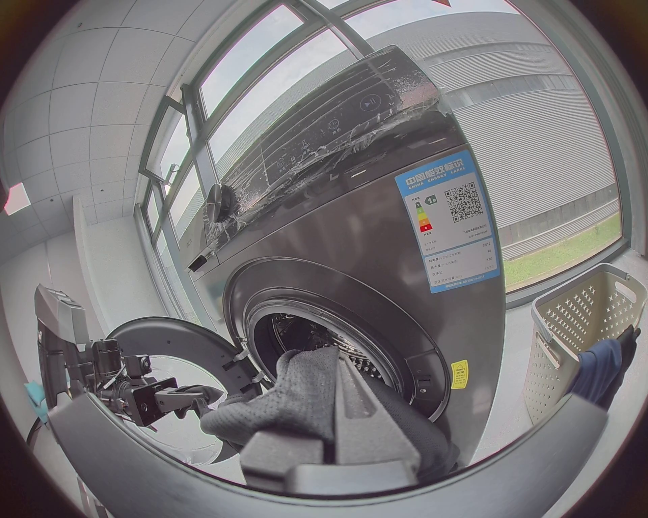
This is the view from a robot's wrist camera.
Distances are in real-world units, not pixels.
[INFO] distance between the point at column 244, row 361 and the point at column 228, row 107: 66.4 in
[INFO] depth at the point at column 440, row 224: 4.9 in
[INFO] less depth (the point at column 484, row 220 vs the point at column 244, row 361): the point at column 484, row 220
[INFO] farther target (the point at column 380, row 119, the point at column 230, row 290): the point at column 230, row 290
